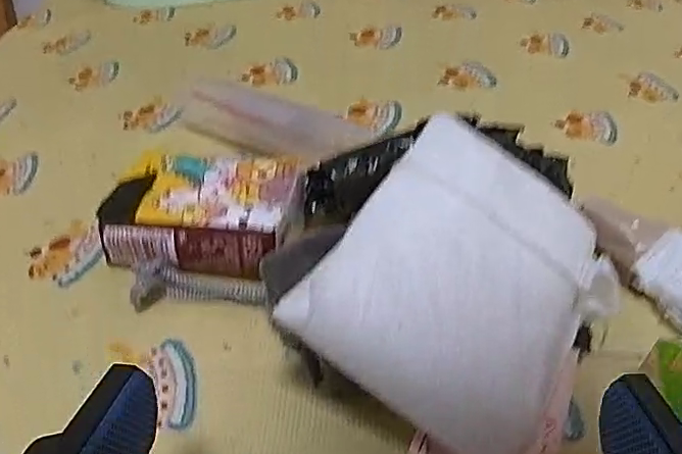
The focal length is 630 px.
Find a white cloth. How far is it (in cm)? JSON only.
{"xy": [455, 292], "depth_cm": 15.5}
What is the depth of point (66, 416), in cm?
17.3
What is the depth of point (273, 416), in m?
0.18
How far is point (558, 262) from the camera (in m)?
0.17
